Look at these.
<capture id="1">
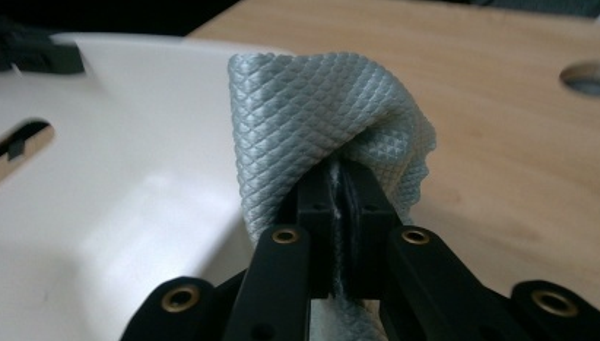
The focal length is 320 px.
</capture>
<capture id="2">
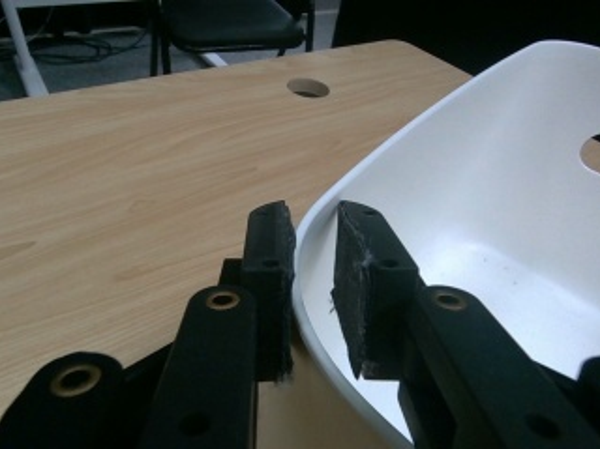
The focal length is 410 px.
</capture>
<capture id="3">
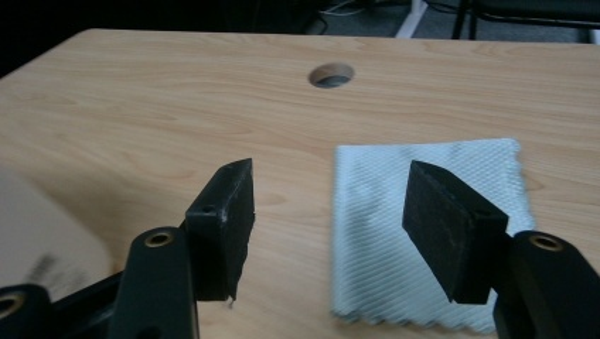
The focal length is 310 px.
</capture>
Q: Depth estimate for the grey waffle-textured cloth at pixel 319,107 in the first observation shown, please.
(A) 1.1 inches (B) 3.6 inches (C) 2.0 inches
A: B
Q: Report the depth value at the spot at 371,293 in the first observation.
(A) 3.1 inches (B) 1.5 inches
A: A
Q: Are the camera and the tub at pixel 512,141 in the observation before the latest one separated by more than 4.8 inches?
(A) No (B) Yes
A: B
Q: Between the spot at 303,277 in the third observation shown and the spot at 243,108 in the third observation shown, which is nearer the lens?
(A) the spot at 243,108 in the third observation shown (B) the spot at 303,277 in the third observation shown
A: B
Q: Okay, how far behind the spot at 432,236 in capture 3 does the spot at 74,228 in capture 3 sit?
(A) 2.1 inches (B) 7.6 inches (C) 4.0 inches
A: C
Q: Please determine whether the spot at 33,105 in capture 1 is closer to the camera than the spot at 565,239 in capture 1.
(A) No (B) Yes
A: A
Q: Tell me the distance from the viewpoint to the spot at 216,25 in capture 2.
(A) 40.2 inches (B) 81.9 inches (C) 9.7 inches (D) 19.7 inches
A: A
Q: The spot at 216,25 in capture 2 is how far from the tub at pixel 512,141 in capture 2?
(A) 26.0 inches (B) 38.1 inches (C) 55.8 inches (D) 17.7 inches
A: B
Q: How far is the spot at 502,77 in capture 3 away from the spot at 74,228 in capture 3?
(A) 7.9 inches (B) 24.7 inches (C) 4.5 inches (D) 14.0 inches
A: D
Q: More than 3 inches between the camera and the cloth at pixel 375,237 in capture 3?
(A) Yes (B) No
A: A
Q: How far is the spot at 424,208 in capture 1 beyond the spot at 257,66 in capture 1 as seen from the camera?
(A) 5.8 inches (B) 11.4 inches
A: A
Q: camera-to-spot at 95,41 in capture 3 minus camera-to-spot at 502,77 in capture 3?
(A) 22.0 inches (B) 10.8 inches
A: B
